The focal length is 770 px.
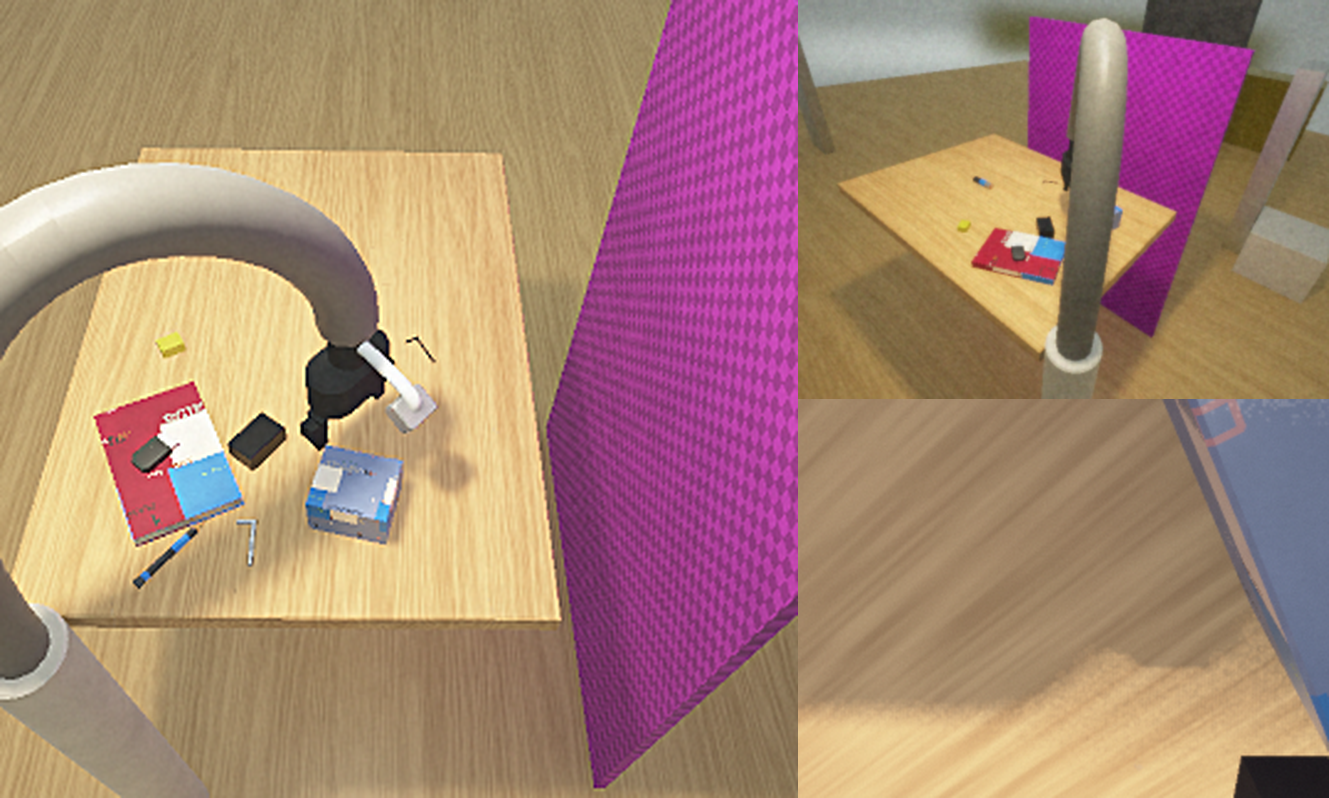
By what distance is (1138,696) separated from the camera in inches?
6.33

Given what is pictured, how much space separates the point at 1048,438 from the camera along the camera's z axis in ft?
0.444

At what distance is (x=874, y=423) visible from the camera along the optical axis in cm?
13.2

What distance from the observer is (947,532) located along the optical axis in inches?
5.60

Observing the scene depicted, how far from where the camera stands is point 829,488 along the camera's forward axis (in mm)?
137

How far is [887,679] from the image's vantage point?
15.6 centimetres

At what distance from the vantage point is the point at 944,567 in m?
0.145

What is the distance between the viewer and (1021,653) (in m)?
0.155
